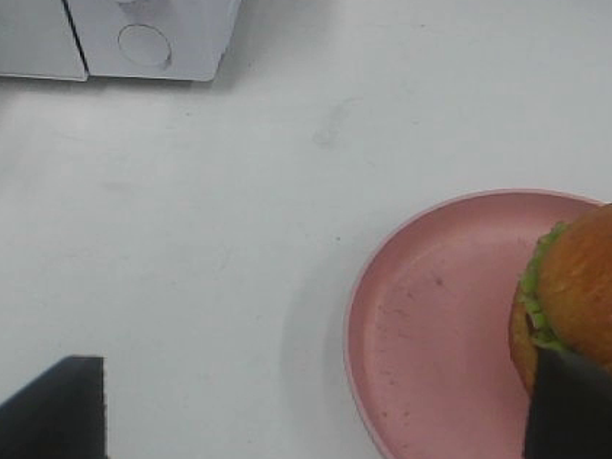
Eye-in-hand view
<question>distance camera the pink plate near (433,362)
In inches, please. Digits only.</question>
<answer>15.4</answer>
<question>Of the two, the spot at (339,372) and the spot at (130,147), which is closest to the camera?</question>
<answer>spot at (339,372)</answer>
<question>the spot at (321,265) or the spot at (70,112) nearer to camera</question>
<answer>spot at (321,265)</answer>
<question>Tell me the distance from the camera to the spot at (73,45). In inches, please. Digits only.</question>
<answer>20.2</answer>
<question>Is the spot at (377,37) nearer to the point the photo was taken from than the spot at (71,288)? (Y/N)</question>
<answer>N</answer>
